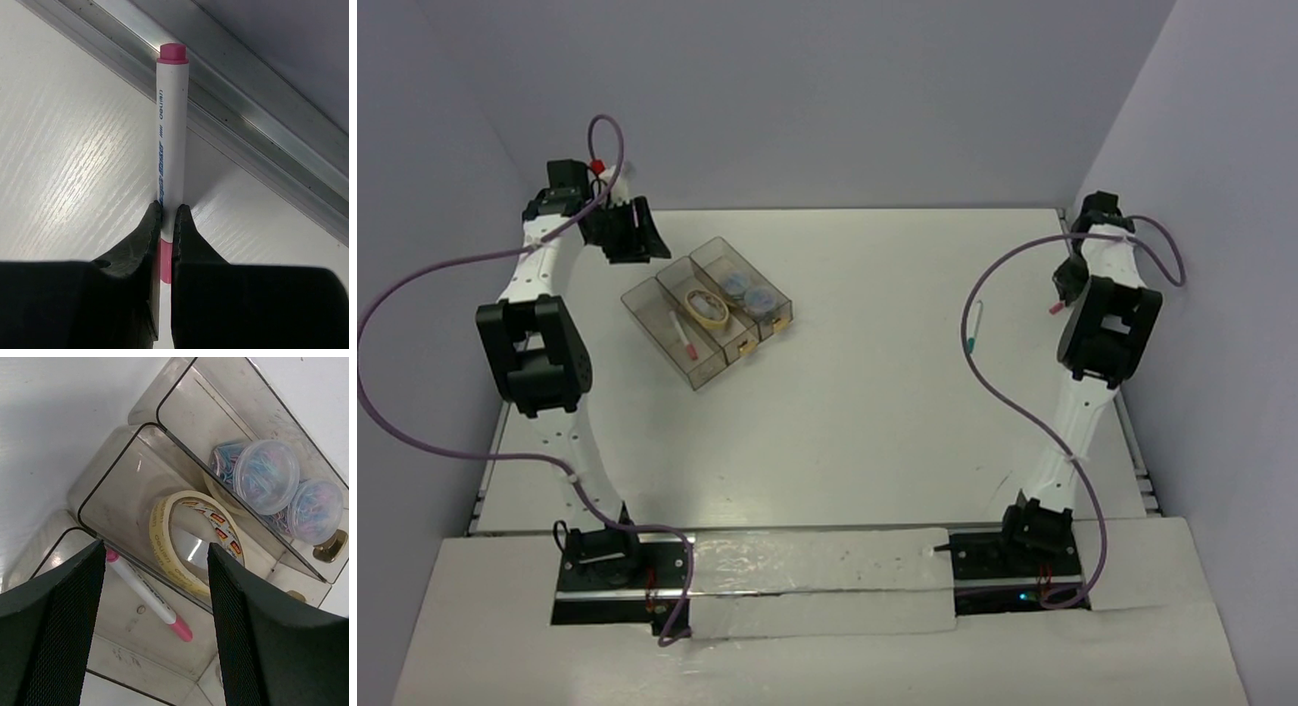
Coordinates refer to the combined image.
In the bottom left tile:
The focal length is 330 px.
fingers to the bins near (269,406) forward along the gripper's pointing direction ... 14.2 centimetres.
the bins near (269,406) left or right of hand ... Right.
